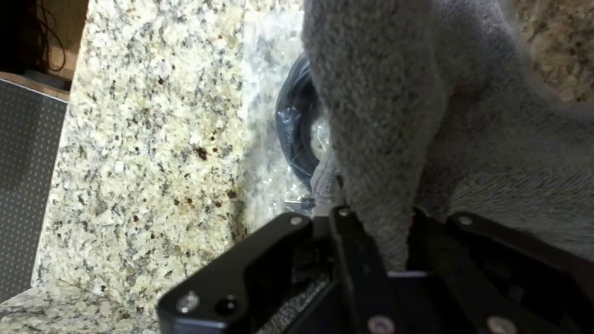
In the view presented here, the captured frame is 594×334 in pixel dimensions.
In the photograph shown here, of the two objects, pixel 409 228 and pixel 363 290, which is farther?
pixel 409 228

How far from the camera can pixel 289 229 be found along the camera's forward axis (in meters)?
0.12

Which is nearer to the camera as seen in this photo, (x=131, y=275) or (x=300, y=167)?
(x=300, y=167)

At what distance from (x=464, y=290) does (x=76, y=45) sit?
1.47 m

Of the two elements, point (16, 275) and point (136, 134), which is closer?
point (136, 134)

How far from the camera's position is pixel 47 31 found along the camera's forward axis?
1.21 m

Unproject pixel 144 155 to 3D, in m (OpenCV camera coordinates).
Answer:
(-0.134, -0.010, 0.294)

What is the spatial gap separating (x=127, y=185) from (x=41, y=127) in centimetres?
127.6

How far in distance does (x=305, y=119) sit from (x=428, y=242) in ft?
0.54

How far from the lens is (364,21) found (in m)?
0.10

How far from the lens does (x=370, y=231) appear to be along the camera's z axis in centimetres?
11.7

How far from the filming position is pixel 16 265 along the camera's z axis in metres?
1.36

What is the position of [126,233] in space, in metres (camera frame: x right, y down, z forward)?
(-0.156, 0.059, 0.307)

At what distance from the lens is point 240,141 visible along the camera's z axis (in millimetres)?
281

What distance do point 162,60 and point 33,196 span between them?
139.5 cm

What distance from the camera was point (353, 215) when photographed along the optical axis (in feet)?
0.41

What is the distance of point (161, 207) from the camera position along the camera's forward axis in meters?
0.30

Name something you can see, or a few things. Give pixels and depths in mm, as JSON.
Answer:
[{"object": "bagged black coil", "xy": [293, 130], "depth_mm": 254}]
